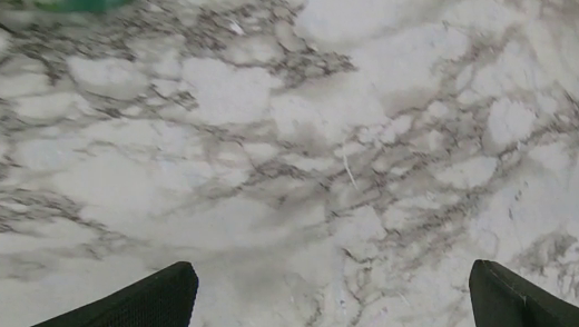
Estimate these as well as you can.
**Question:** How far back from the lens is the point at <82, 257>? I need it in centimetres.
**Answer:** 27.1 centimetres.

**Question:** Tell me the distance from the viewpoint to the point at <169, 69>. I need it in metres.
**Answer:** 0.301 metres.

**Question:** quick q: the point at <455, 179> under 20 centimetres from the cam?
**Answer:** No.

